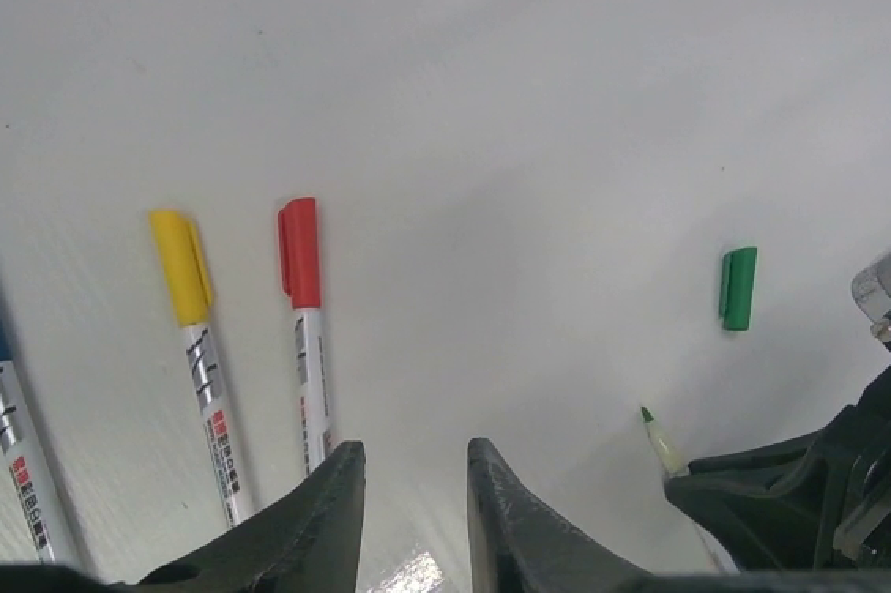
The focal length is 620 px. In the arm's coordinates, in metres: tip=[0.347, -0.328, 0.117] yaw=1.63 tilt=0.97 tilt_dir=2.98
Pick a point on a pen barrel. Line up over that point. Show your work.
Pen barrel: at (43, 513)
Spot straight below the gripper: (347, 437)
Offset right in the image ≈ -0.100 m
Offset up in the image ≈ -0.024 m
Image right, in the arm's axes = (cos(yaw), sin(yaw)) = (cos(1.63), sin(1.63)) = (-0.059, 0.998)
Image up, in the arm's axes = (-sin(yaw), cos(yaw)) = (-0.998, -0.059)
Move = offset right × image right + offset up × image up = -0.100 × (-0.059, 0.998) + (-0.024) × (-0.998, -0.059) = (0.030, -0.098) m
Target = tip + move = (0.347, -0.328) + (0.030, -0.098) = (0.377, -0.426) m
Distance to move = √(0.030² + (-0.098)²) = 0.102 m
Lined up before moving (within 0.02 m)? 0.102 ≥ 0.02, so no
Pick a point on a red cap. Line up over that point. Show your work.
Red cap: at (295, 221)
Spot straight below the gripper: (347, 437)
Offset right in the image ≈ -0.023 m
Offset up in the image ≈ 0.080 m
Image right, in the arm's axes = (cos(yaw), sin(yaw)) = (cos(1.63), sin(1.63)) = (-0.059, 0.998)
Image up, in the arm's axes = (-sin(yaw), cos(yaw)) = (-0.998, -0.059)
Move = offset right × image right + offset up × image up = -0.023 × (-0.059, 0.998) + 0.080 × (-0.998, -0.059) = (-0.078, -0.028) m
Target = tip + move = (0.347, -0.328) + (-0.078, -0.028) = (0.269, -0.356) m
Distance to move = √((-0.078)² + (-0.028)²) = 0.083 m
Lined up before moving (within 0.02 m)? 0.083 ≥ 0.02, so no
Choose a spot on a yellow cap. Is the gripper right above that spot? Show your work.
Yellow cap: at (177, 237)
Spot straight below the gripper: (347, 437)
Offset right in the image ≈ -0.064 m
Offset up in the image ≈ 0.070 m
Image right, in the arm's axes = (cos(yaw), sin(yaw)) = (cos(1.63), sin(1.63)) = (-0.059, 0.998)
Image up, in the arm's axes = (-sin(yaw), cos(yaw)) = (-0.998, -0.059)
Move = offset right × image right + offset up × image up = -0.064 × (-0.059, 0.998) + 0.070 × (-0.998, -0.059) = (-0.066, -0.068) m
Target = tip + move = (0.347, -0.328) + (-0.066, -0.068) = (0.281, -0.396) m
Distance to move = √((-0.066)² + (-0.068)²) = 0.095 m
Lined up (within 0.02 m)? 0.095 ≥ 0.02, so no
